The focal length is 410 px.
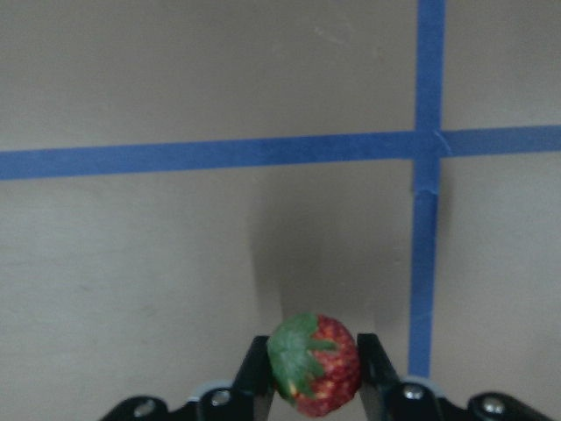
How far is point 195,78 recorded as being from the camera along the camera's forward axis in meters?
0.14

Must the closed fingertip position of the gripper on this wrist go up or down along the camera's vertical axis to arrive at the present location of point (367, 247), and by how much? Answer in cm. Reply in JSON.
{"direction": "up", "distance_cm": 4.4}

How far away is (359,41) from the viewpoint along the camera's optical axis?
0.459 ft

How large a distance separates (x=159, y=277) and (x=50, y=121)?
6.7cm

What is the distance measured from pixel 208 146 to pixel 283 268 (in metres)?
0.06

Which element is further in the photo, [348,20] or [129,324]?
[129,324]

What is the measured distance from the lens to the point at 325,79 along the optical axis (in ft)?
0.47

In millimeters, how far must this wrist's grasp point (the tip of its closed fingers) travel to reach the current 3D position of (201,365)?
46

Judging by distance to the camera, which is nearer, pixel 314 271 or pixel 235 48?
pixel 235 48

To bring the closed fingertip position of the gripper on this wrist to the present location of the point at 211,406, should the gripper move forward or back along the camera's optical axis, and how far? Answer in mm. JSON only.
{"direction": "back", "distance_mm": 52}

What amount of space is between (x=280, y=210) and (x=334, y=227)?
0.02 meters

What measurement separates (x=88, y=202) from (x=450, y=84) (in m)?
0.14

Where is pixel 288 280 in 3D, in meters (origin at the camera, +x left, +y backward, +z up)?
(-0.003, -0.160, -0.027)

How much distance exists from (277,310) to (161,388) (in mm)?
59

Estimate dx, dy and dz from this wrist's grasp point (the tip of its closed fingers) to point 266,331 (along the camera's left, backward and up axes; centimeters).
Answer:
(1.9, -0.5, 0.9)

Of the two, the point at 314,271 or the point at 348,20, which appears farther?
the point at 314,271

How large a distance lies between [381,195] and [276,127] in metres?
0.05

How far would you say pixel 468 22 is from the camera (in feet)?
0.46

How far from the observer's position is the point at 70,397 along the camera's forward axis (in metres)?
0.17

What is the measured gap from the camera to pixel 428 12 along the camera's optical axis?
5.47 inches

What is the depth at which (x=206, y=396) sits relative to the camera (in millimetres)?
113

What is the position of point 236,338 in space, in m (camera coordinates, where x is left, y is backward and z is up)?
(0.018, -0.165, -0.051)

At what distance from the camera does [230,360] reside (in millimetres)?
168

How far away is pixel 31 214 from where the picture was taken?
0.483 ft

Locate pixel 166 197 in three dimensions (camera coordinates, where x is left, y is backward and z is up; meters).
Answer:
(0.042, -0.149, 0.005)
